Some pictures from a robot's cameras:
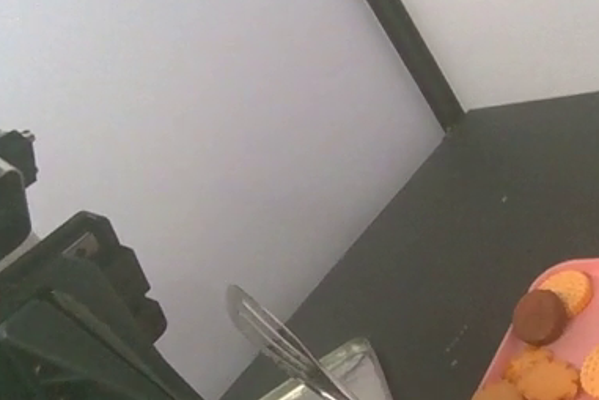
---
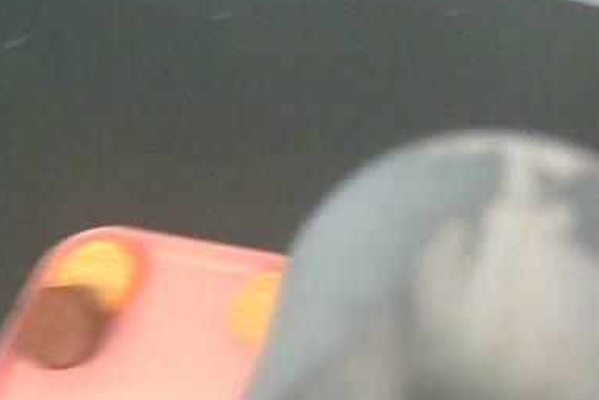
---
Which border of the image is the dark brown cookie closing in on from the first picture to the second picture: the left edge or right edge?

left edge

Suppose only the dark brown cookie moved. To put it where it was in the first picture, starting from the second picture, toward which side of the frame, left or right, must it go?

right

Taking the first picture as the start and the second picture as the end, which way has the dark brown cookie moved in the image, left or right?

left

